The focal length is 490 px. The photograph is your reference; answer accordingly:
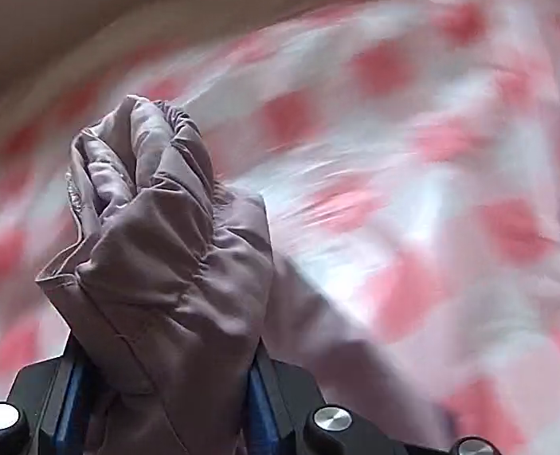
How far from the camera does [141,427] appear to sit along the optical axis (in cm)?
9.1

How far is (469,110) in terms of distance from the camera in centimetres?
28.5

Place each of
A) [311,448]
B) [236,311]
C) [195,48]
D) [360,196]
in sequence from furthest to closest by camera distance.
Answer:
[195,48], [360,196], [236,311], [311,448]

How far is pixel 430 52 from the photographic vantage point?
0.331m

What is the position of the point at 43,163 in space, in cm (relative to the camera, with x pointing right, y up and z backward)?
(-21.6, 5.9, -41.6)

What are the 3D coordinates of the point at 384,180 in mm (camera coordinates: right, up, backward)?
(60, 26, -278)

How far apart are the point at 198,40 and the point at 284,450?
43.7 cm

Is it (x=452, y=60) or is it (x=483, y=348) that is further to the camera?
(x=452, y=60)

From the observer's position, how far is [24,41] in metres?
0.622

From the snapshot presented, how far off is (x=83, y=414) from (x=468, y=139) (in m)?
0.255

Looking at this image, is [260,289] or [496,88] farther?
[496,88]

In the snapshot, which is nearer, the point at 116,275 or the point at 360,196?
the point at 116,275

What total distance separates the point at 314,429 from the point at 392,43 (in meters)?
0.325

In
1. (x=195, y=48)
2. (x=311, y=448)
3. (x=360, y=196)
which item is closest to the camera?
(x=311, y=448)

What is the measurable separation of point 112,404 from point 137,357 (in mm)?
15

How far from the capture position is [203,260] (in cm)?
10.3

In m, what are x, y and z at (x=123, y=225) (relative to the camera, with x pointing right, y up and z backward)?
(-0.030, 0.000, -0.092)

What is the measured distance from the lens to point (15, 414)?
6.7cm

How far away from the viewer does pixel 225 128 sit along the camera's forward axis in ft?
1.144

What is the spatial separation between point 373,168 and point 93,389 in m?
0.228

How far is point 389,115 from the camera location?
1.018 ft

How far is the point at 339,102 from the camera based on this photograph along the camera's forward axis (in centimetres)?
33.2
